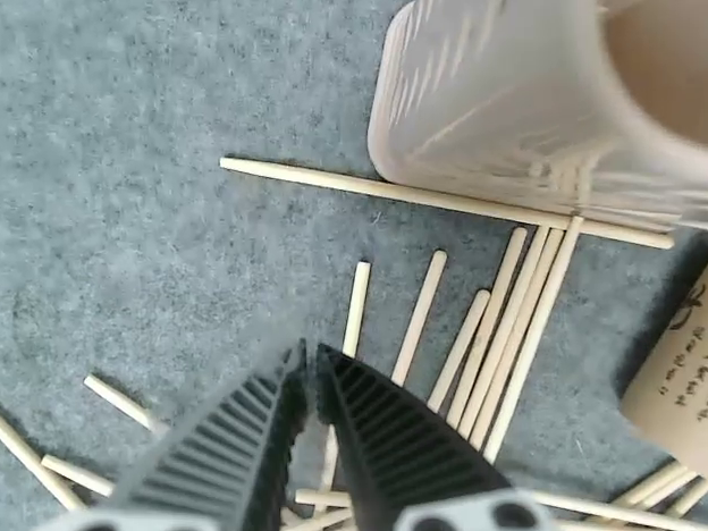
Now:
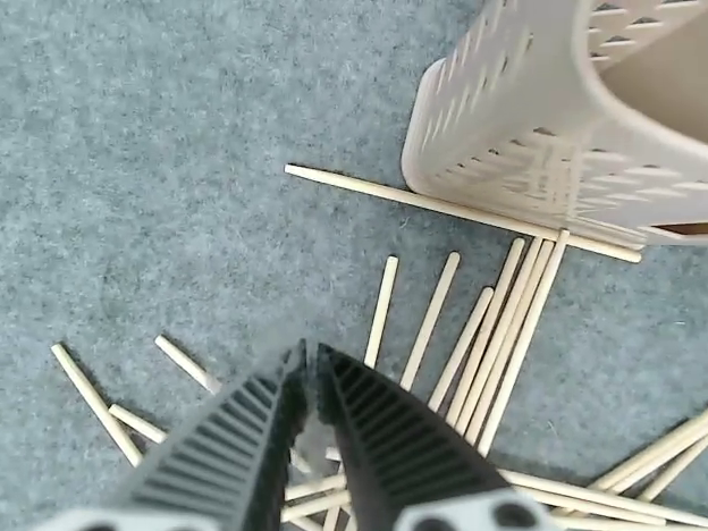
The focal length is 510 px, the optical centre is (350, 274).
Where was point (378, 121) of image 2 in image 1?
[334, 92]
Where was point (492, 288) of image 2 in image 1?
[489, 290]
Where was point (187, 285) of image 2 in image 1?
[117, 312]
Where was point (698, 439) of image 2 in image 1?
out of view
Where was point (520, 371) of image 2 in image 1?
[524, 384]
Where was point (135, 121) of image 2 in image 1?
[24, 117]
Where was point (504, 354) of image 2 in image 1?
[505, 366]
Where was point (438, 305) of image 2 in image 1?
[423, 315]
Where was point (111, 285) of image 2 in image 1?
[25, 320]
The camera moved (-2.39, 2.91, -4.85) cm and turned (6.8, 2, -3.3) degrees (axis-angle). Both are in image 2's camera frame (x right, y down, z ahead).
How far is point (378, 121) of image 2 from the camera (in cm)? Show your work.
Same point in image 1: (334, 92)
Lens distortion: small
Corrected for the turn = (334, 92) rotated by (-6.8, -2, 3.3) degrees = (325, 156)
Parallax in x = 325 - 378 = -53 px
Pixels from centre = 325 - 350 = -25 px
Depth = (focal length * move right - pixels from centre * move ahead) / parallax = (510 * (-2.39) - (-25) * (-4.85)) / (-53) = (-1218.9 - 121.25) / (-53) = -1340.15 / (-53) = 25.3 cm
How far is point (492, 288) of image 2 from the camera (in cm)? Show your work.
Same point in image 1: (489, 290)
Lens distortion: small
Corrected for the turn = (489, 290) rotated by (-6.8, -2, 3.3) degrees = (469, 358)
Parallax in y = 358 - 288 = 70 px
Pixels from centre = 358 - 274 = 84 px
Depth = (focal length * move down - pixels from centre * move ahead) / parallax = (510 * 2.91 - 84 * (-4.85)) / 70 = (1484.1 - (-407.4)) / 70 = 1891.5 / 70 = 27.0 cm
